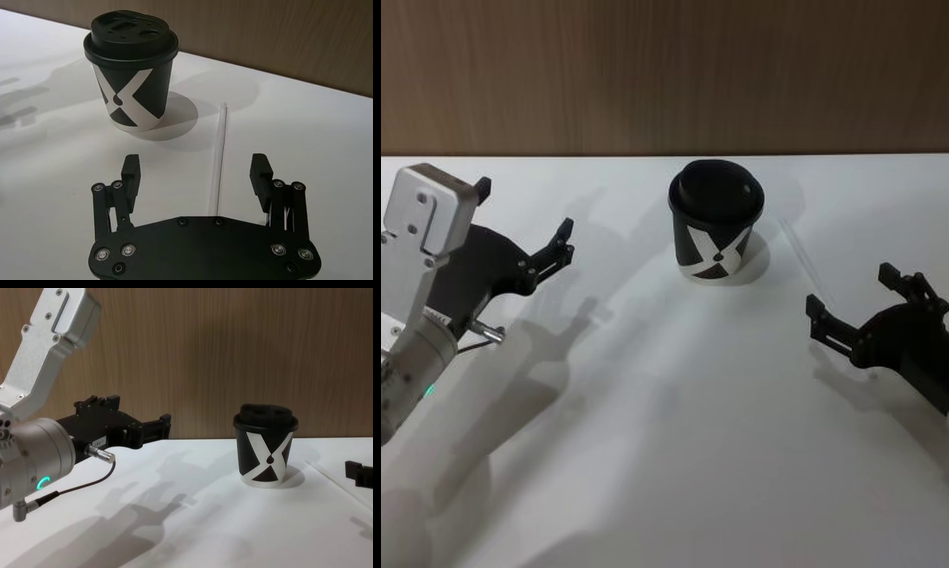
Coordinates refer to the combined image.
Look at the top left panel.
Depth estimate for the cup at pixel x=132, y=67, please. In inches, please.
Looks like 9 in.
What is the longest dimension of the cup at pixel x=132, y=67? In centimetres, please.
Around 12 cm, longest side.
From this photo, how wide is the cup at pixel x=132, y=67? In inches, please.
It's about 3 in across.
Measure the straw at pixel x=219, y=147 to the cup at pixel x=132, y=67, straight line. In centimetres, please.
13 cm or so.
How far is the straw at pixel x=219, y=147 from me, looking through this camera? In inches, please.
That's 11 in.
